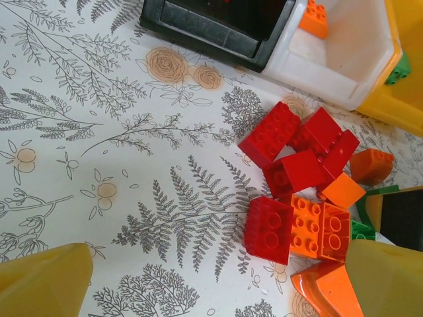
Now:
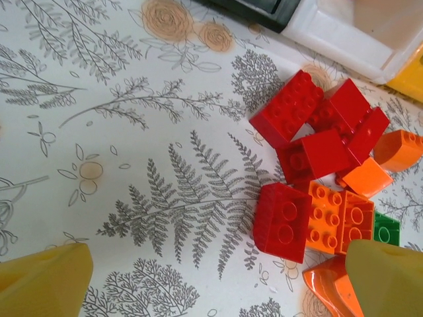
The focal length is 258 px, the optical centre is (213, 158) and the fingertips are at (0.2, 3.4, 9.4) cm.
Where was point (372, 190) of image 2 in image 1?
[348, 201]
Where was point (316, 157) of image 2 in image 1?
[295, 174]
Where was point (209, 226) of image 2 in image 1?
[206, 235]
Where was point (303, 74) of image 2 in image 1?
[282, 105]
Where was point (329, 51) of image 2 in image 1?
[303, 85]
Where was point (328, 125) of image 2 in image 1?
[306, 146]
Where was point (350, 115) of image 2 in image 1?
[324, 138]
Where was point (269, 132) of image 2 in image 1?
[256, 154]
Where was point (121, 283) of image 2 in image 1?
[133, 285]
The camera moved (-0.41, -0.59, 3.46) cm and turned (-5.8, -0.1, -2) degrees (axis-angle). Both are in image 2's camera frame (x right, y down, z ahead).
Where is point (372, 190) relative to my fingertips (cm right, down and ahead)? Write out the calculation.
Match in image 1: (348, 201)
Lens distortion: small
Without the rotation = (348, 201) rotated by (5.8, 0.1, 2) degrees = (346, 179)
Disparity in x = 346 − 372 = -26 px
Pixels from centre = 346 − 213 = 133 px
Depth = (focal length × move right − pixels from centre × move ahead) ÷ disparity = (258 × (-0.41) − 133 × 3.46) ÷ (-26) = (-105.78 − 460.18) ÷ (-26) = -565.96 ÷ (-26) = 21.8 cm
Right of the camera ≈ 13.6 cm
Down from the camera ≈ 2.7 cm
Offset = (right, down, depth) − fingertips = (13.6, 2.7, 21.8) − (0.2, 3.4, 9.4) = (13.4, -0.7, 12.4) cm
Between the fingers? no
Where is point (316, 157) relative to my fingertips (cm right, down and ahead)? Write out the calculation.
Match in image 1: (295, 174)
Lens distortion: small
Without the rotation = (295, 174) rotated by (5.8, 0.1, 2) degrees = (295, 151)
Disparity in x = 295 − 316 = -21 px
Pixels from centre = 295 − 213 = 82 px
Depth = (focal length × move right − pixels from centre × move ahead) ÷ disparity = (258 × (-0.41) − 82 × 3.46) ÷ (-21) = (-105.78 − 283.72) ÷ (-21) = -389.5 ÷ (-21) = 18.5 cm
Right of the camera = (x − centre x) × depth ÷ focal length = (316 − 213) × 18.5 ÷ 258 = 7.4 cm
Down from the camera = (y − centre y) × depth ÷ focal length = (157 − 158) × 18.5 ÷ 258 = -0.1 cm
Offset = (right, down, depth) − fingertips = (7.4, -0.1, 18.5) − (0.2, 3.4, 9.4) = (7.2, -3.5, 9.1) cm
Between the fingers? no
